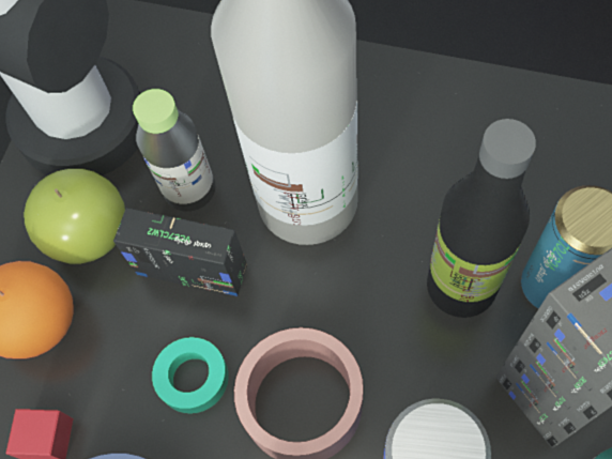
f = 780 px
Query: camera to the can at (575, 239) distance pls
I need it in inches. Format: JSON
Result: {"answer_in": 20.3}
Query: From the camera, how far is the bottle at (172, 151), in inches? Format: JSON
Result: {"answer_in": 23.9}
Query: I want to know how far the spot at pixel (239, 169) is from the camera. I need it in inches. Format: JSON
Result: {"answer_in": 27.9}
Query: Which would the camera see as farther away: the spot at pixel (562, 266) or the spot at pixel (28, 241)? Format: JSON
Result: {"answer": "spot at pixel (28, 241)"}
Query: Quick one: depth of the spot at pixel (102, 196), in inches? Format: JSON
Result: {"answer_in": 25.0}
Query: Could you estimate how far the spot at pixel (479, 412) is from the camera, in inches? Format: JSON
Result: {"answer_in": 23.7}
